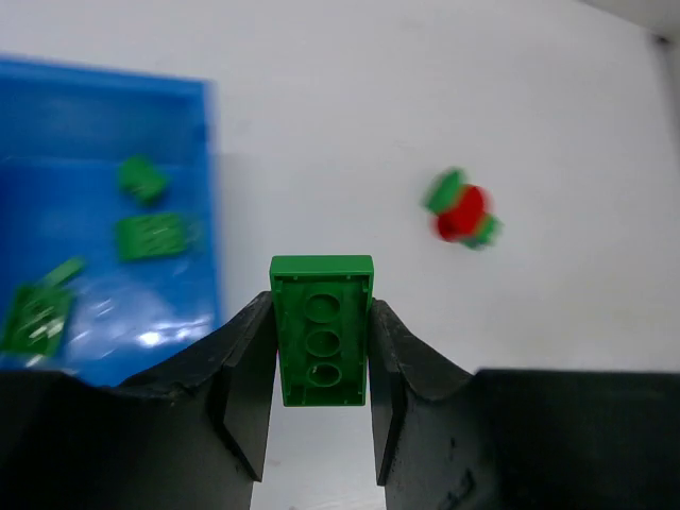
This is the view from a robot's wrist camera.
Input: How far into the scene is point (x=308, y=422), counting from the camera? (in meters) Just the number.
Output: 0.358
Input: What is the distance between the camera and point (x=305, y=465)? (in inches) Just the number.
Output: 13.8
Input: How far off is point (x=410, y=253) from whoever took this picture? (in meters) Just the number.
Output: 0.432
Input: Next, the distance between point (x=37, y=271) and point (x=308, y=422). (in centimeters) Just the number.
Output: 24.0
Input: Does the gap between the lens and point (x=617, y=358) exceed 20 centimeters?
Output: Yes
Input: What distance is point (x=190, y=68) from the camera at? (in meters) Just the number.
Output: 0.378
